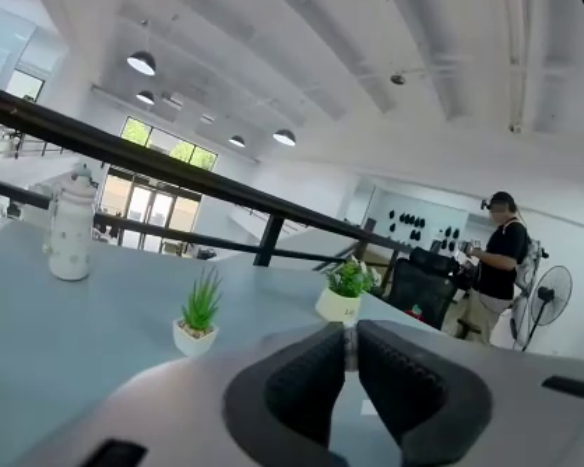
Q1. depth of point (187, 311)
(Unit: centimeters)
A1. ~31.0 cm

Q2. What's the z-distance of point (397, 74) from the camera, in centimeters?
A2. ~192.2 cm

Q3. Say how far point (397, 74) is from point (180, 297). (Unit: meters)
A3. ~2.903 m

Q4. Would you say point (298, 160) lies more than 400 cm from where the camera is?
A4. yes

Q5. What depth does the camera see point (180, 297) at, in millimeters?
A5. ~447 mm

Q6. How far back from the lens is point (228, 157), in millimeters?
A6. ~6482 mm

